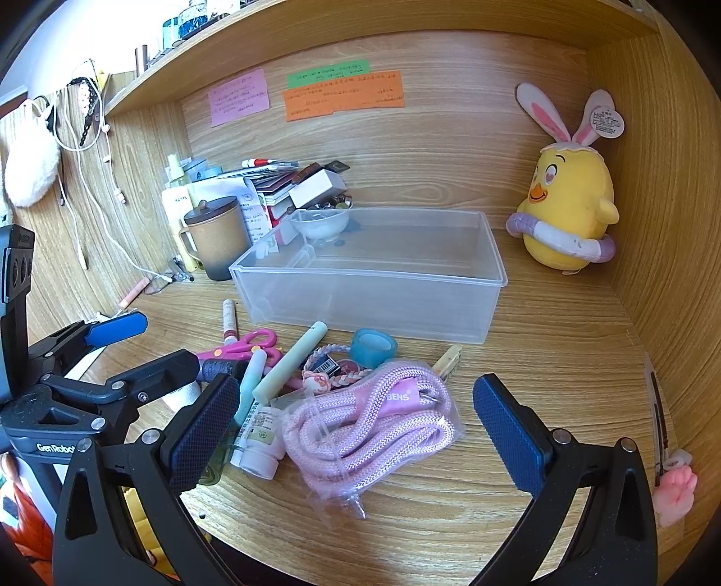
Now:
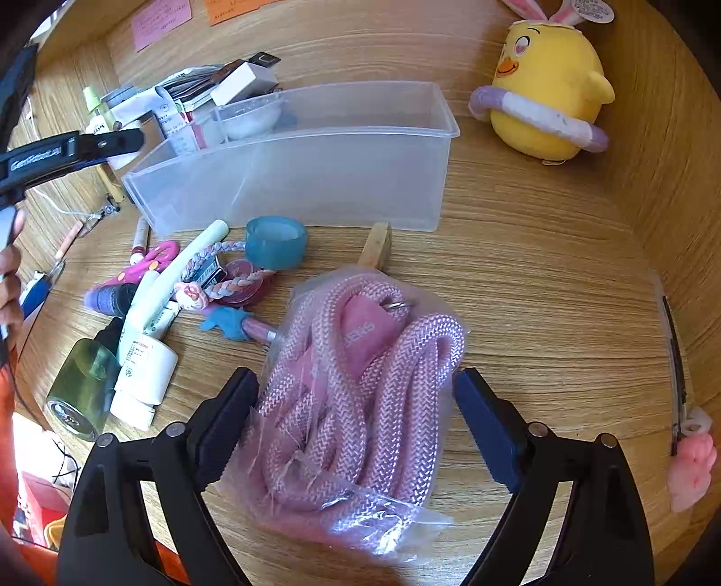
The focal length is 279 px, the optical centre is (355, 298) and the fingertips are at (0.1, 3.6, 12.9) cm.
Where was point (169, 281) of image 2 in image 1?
[288, 367]
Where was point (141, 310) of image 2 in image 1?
[266, 388]
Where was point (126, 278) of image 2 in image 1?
[225, 354]
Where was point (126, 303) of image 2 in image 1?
[240, 378]
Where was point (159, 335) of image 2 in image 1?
[278, 407]
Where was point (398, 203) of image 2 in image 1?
[458, 326]
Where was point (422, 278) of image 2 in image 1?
[473, 378]
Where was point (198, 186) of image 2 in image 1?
[294, 291]
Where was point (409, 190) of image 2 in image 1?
[469, 319]
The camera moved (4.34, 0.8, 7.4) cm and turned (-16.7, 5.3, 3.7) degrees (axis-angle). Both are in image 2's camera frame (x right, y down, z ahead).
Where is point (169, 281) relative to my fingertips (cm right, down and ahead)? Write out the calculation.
Match in image 1: (288, 367)
Lens distortion: too large to triangulate
Estimated depth ≈ 15.4 cm
Right of the camera ≈ -12.2 cm
Down from the camera ≈ -1.1 cm
From the fingertips = (right, down, depth) - fingertips = (-12.2, -1.1, 15.4) - (0.1, 3.6, 12.9) = (-12.3, -4.7, 2.5) cm
Between the fingers? no
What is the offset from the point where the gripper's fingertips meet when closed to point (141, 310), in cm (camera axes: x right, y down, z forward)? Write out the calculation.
Match in image 1: (266, 388)
Lens distortion: too large to triangulate
Estimated depth ≈ 13.6 cm
Right of the camera ≈ -13.3 cm
Down from the camera ≈ 0.7 cm
From the fingertips = (right, down, depth) - fingertips = (-13.3, 0.7, 13.6) - (0.1, 3.6, 12.9) = (-13.4, -2.9, 0.7) cm
Between the fingers? no
